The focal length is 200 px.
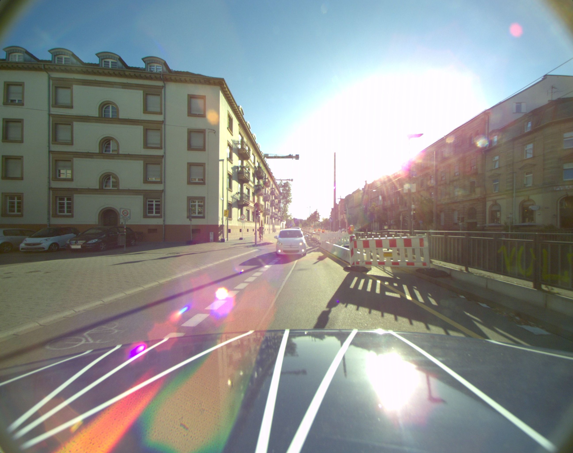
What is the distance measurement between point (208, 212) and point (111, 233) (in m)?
7.09

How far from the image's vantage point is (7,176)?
17.2m

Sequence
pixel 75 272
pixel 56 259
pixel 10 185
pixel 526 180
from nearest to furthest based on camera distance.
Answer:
pixel 75 272 → pixel 56 259 → pixel 10 185 → pixel 526 180

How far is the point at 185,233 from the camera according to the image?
18588 millimetres

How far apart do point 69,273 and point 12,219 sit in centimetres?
1858

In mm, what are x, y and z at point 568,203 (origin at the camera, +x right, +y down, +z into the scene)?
(31836, -2823, 22815)

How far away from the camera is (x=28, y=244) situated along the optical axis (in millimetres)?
11822

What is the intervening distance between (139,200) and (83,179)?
487cm

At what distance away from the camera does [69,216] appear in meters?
17.5

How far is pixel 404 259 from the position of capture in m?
7.52

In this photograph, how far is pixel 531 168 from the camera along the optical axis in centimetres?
2447

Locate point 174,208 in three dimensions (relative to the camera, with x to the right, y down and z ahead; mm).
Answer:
(-10356, -1856, 18467)

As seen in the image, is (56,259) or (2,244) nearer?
(56,259)

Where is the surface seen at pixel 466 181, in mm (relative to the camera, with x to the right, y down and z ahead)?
(30409, -7978, 34271)

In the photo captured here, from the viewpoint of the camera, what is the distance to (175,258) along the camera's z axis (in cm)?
1068

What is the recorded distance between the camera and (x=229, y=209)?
22.3 meters

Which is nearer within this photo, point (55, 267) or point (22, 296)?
point (22, 296)

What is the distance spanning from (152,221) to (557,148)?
4303 cm

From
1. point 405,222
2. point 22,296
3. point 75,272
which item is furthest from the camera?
point 405,222

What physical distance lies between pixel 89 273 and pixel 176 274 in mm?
3149

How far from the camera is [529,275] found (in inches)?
141

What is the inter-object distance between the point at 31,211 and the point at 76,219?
3.63 metres

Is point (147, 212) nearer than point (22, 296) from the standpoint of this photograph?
No
